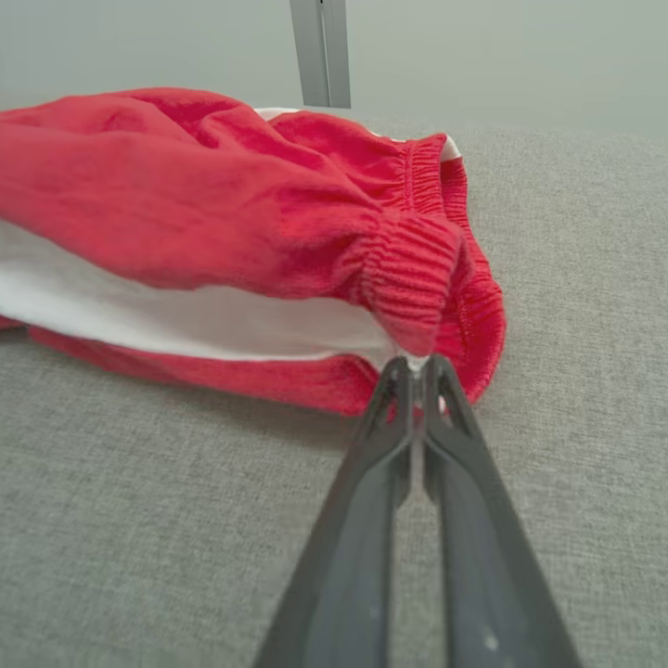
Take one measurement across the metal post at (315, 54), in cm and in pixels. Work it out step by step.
True size ≈ 7.1 cm
Opposite edges: (297, 55), (347, 53)
Size in pixels = sqrt((347 - 297)^2 + (55 - 53)^2) = 50 px
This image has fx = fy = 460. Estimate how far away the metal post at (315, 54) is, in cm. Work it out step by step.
Depth = focal length * true size / size in pixels = 460 * 7.1 / 50 = 65.3 cm
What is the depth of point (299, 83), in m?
0.650
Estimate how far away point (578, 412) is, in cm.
15.5
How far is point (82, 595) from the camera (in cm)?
11.7
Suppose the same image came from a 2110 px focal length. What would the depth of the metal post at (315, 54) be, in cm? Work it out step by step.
Depth = focal length * true size / size in pixels = 2110 * 7.1 / 50 = 299.6 cm
